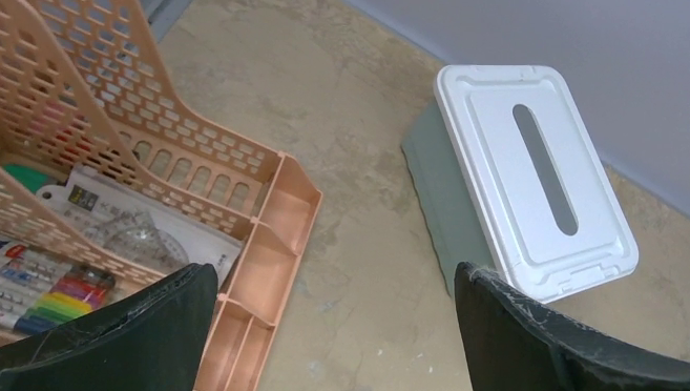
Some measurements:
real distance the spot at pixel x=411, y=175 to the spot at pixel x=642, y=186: 51 centimeters
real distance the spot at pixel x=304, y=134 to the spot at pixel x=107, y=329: 53 centimeters
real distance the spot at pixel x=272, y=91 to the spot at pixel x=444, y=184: 26 centimeters
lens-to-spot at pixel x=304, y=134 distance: 61 centimeters
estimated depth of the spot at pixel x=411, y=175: 65 centimeters
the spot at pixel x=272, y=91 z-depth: 61 centimeters
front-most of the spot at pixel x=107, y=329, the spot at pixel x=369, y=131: The spot at pixel x=107, y=329
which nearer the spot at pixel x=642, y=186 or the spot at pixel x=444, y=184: The spot at pixel x=444, y=184
